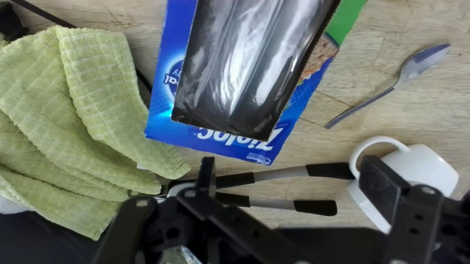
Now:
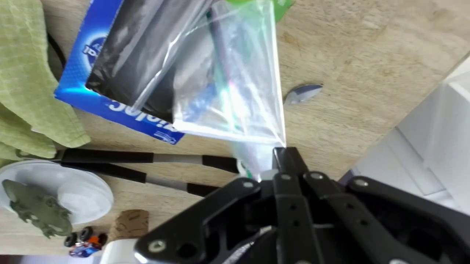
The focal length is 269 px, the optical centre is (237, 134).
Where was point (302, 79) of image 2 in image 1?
[417, 43]
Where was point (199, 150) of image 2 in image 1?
[301, 161]
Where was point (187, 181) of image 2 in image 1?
[292, 198]
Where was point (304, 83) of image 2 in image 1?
[423, 48]
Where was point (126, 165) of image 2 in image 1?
[226, 190]
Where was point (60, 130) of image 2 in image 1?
[161, 162]
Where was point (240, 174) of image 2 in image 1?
[355, 180]
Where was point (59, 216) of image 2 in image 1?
[174, 252]
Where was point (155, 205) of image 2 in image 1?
hidden
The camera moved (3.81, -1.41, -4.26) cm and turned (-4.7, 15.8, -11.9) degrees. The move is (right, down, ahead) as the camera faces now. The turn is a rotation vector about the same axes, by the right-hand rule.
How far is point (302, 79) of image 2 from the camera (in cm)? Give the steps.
Match in image 1: (417, 43)
Lens distortion: small
With the camera's turn undone = (417, 43) rotated by (4.7, -15.8, 11.9) degrees = (342, 60)
Parallax in x = 342 - 302 = 40 px
Pixels from centre = 342 - 237 = 105 px
Depth = (focal length * move right - pixels from centre * move ahead) / parallax = (269 * 3.81 - 105 * (-4.26)) / 40 = (1024.89 - (-447.3)) / 40 = 1472.19 / 40 = 36.8 cm
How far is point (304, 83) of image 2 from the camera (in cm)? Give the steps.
Match in image 1: (423, 48)
Lens distortion: small
With the camera's turn undone = (423, 48) rotated by (4.7, -15.8, 11.9) degrees = (345, 66)
Parallax in x = 345 - 304 = 41 px
Pixels from centre = 345 - 237 = 108 px
Depth = (focal length * move right - pixels from centre * move ahead) / parallax = (269 * 3.81 - 108 * (-4.26)) / 41 = (1024.89 - (-460.08)) / 41 = 1484.97 / 41 = 36.2 cm
